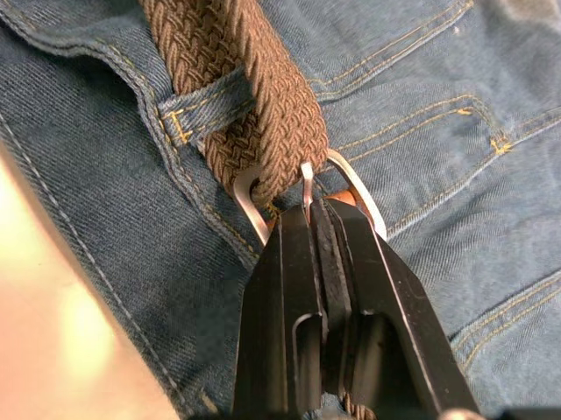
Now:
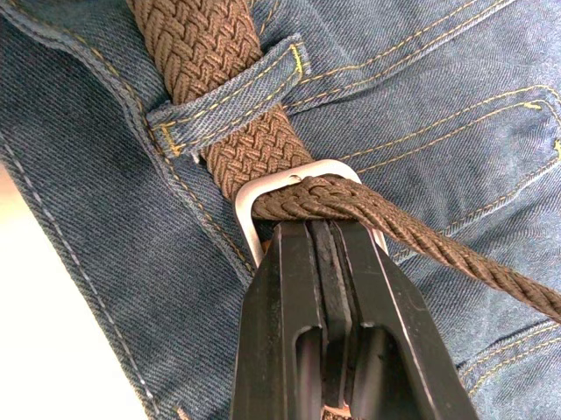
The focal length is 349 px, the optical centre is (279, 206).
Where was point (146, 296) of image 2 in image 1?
[160, 289]
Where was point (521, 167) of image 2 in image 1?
[467, 159]
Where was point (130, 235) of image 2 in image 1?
[140, 233]
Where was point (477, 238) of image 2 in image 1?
[445, 221]
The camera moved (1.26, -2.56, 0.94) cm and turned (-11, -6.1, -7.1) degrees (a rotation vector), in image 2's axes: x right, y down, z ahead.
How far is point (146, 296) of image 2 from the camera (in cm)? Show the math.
Same point in image 1: (160, 289)
Lens distortion: small
With the camera's turn undone = (160, 289) rotated by (11, 6.1, 7.1) degrees = (198, 207)
Shift in y = 207 − 296 = -89 px
Pixels from centre = 207 − 206 = 1 px
Depth = (focal length × move down − pixels from centre × move ahead) ÷ shift = (349 × (-2.56) − 1 × 0.94) ÷ (-89) = (-893.44 − 0.94) ÷ (-89) = -894.38 ÷ (-89) = 10.0 cm
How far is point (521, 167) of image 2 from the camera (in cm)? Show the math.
Same point in image 1: (467, 159)
Lens distortion: small
With the camera's turn undone = (467, 159) rotated by (11, 6.1, 7.1) degrees = (537, 112)
Shift in y = 112 − 167 = -55 px
Pixels from centre = 112 − 206 = -94 px
Depth = (focal length × move down − pixels from centre × move ahead) ÷ shift = (349 × (-2.56) − (-94) × 0.94) ÷ (-55) = (-893.44 − (-88.36)) ÷ (-55) = -805.08 ÷ (-55) = 14.6 cm
